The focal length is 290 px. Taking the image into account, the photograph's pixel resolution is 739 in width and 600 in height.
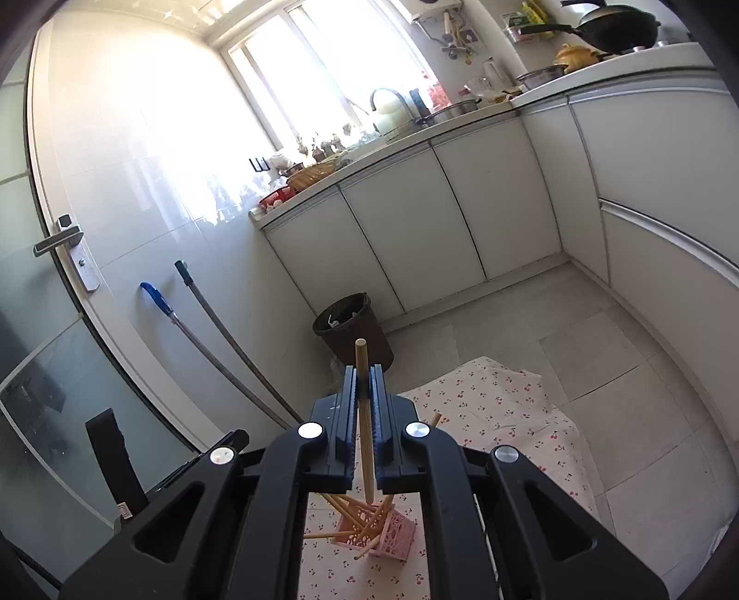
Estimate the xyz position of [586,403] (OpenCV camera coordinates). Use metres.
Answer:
(0.601, 0.269, 0.560)

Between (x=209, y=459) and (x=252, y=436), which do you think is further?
(x=252, y=436)

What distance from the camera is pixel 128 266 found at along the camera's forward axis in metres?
0.54

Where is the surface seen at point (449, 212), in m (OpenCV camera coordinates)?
(0.339, -0.369, 1.059)

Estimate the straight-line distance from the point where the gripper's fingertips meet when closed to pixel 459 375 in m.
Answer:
0.51

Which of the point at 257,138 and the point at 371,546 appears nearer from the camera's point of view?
the point at 371,546

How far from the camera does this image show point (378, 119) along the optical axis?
50.90 inches

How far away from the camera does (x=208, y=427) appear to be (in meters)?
0.51

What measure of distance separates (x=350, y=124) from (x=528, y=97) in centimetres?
108.7

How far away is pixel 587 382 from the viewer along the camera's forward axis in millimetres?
607

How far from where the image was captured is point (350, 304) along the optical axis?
1.25 metres

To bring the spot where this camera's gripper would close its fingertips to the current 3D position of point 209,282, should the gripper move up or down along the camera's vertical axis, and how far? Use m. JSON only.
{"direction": "up", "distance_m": 0.108}

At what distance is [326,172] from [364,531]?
49.14 inches

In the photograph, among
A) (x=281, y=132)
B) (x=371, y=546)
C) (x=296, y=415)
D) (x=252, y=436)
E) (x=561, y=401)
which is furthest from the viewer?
(x=281, y=132)

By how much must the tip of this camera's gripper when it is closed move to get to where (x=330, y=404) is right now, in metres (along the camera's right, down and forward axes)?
(-0.013, -0.002, -0.034)

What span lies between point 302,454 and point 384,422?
27mm

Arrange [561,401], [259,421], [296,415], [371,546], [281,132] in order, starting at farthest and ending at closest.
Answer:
[281,132], [296,415], [259,421], [561,401], [371,546]

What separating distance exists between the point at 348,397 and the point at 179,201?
1.00 metres

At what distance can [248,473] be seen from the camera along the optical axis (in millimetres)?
64

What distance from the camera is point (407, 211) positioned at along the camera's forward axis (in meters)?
1.08

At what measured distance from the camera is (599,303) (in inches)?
31.24

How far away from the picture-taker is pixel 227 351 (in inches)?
31.23

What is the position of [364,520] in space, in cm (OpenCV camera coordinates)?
(0.0, 30.9, 32.0)

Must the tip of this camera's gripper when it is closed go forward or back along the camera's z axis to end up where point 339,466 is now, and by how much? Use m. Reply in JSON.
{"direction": "back", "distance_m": 0.063}

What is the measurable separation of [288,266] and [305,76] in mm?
1301

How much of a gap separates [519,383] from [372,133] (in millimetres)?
1526
